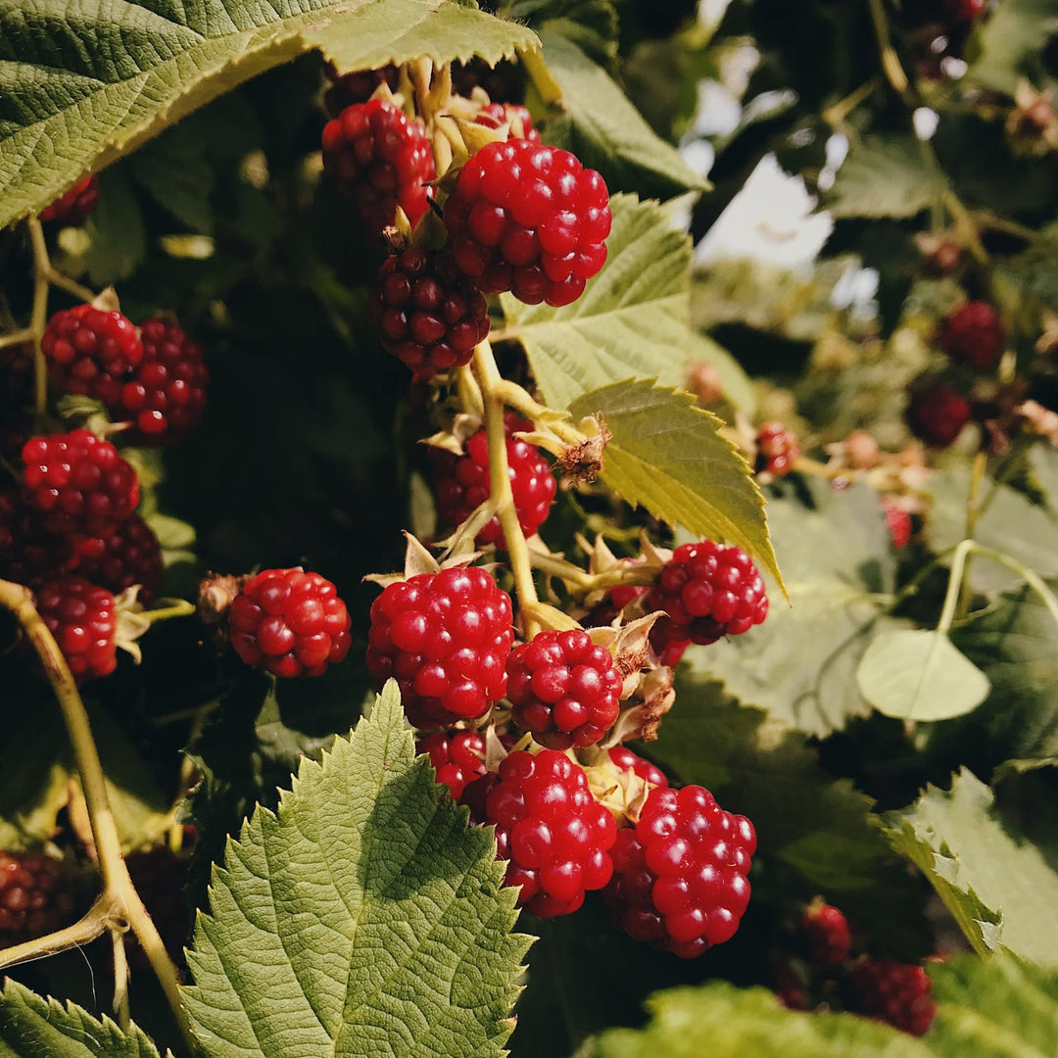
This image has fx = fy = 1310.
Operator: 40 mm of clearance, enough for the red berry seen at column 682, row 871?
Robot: Yes
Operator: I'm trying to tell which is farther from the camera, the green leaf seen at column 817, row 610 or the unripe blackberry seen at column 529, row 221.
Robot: The green leaf
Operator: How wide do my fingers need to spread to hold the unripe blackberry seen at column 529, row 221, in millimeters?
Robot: Roughly 20 mm
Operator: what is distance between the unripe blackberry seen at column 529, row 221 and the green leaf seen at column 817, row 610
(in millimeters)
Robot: Roughly 113 mm
